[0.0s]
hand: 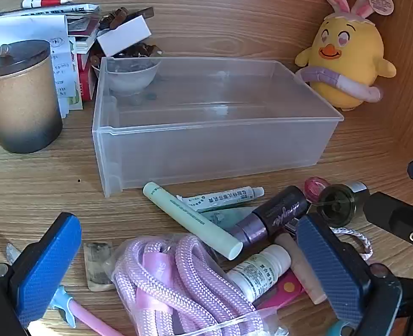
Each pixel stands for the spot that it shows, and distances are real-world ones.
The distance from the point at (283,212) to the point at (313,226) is 11 cm.
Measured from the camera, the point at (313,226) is 10 cm away.
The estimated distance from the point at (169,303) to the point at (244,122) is 16 cm.
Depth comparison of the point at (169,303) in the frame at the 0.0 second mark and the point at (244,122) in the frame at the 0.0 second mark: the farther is the point at (244,122) in the frame at the 0.0 second mark.
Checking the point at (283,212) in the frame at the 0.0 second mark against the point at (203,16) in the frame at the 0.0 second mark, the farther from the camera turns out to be the point at (203,16) in the frame at the 0.0 second mark.
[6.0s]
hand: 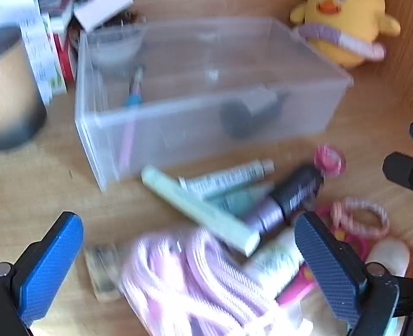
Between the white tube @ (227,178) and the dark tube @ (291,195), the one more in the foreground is the dark tube.
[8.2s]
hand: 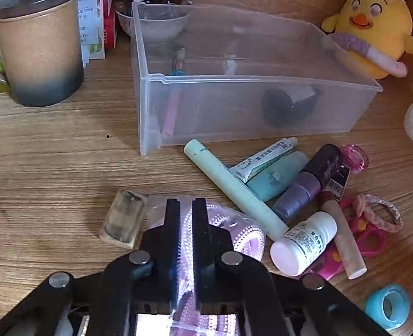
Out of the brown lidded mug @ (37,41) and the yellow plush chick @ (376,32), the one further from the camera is the yellow plush chick.
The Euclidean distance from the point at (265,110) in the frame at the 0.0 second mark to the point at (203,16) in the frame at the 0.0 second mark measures 19 cm.
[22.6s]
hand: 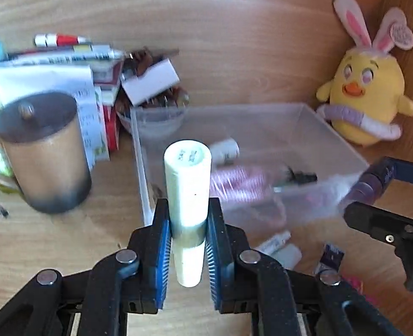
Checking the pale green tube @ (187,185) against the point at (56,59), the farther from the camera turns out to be the point at (56,59).
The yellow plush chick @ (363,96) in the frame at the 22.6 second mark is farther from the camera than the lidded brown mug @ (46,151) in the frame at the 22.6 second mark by 17 cm.
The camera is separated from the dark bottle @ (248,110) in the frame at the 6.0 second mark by 21 cm.
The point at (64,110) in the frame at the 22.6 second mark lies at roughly 21 cm from the camera.
